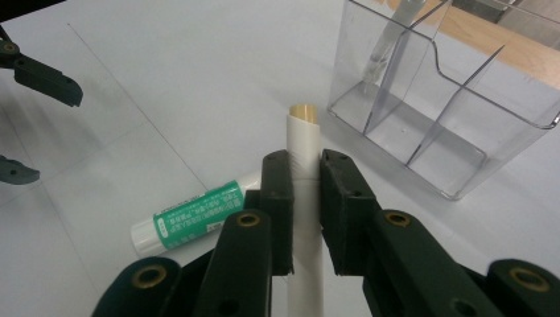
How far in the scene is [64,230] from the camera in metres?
0.199

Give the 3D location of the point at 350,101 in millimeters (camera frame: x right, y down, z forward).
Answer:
(56, -44, 224)

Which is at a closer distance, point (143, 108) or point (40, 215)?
point (40, 215)

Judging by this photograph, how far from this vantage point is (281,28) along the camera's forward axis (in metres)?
0.321

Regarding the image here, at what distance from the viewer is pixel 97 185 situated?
0.715ft

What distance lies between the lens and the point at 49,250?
0.192 meters

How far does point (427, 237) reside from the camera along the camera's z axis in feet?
0.202

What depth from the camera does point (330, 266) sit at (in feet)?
0.602

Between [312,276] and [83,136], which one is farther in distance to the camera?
[83,136]

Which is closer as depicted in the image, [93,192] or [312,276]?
[312,276]

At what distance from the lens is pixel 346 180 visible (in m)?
0.080

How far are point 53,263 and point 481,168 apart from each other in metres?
0.280

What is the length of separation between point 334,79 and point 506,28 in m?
0.108

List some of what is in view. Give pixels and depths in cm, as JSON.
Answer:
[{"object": "white tube", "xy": [304, 192], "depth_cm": 9.4}]

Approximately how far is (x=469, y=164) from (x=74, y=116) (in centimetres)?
31.4

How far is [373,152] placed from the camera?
0.230 metres

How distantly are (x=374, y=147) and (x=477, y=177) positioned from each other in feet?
0.243

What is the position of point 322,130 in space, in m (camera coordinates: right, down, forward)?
(0.037, -0.024, 0.244)
